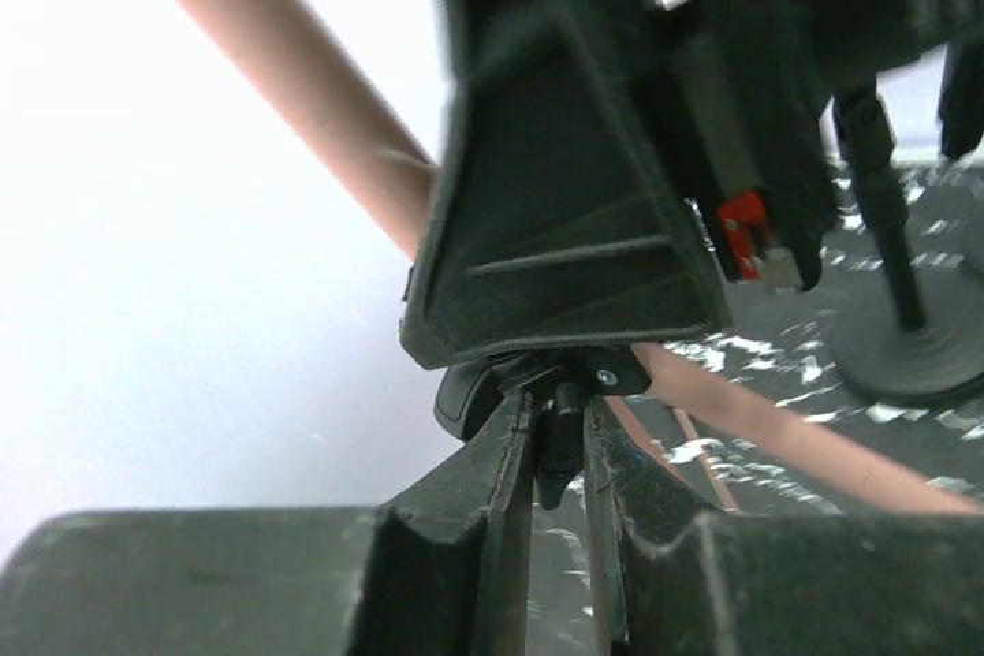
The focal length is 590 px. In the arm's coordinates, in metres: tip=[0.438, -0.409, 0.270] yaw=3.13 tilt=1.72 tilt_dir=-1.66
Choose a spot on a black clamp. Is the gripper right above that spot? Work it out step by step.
Black clamp: pixel (565, 376)
Where the gripper would land: (559, 403)
Error right in the picture ≈ 0.006 m
Error up in the picture ≈ -0.001 m
Picture right, in the arm's axes = (cos(yaw), sin(yaw)) = (cos(3.13), sin(3.13)) = (-1.000, 0.012)
Picture up, in the arm's axes = (-sin(yaw), cos(yaw)) = (-0.012, -1.000)
Move = error right × picture right + error up × picture up = 0.006 × (-1.000, 0.012) + (-0.001) × (-0.012, -1.000) = (-0.006, 0.001) m
New position = tip + move = (0.438, -0.409) + (-0.006, 0.001) = (0.432, -0.408) m
Distance to move = √((-0.006)² + 0.001²) = 0.006 m
Lined up (within 0.02 m)? 0.006 < 0.02, so yes
